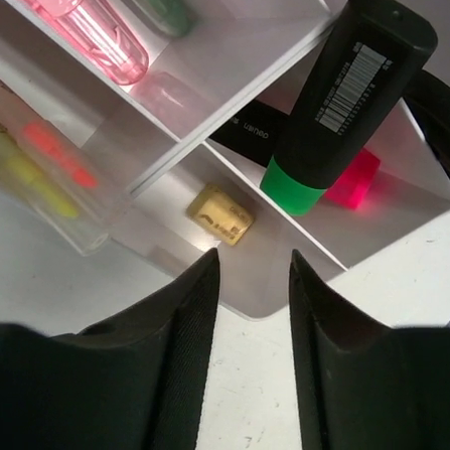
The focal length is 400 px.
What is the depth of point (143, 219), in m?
0.209
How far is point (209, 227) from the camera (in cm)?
22.2
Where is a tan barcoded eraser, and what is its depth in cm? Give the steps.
Position in the image: (212, 208)
Endpoints: (197, 197), (242, 234)
Size in the image = √((242 − 197)² + (234 − 197)²) = 58 px
Actual size ≈ 3.3 cm
Distance = focal length × actual size ÷ size in the image = 400 × 3.3 ÷ 58 = 22.8 cm
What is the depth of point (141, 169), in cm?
12.4
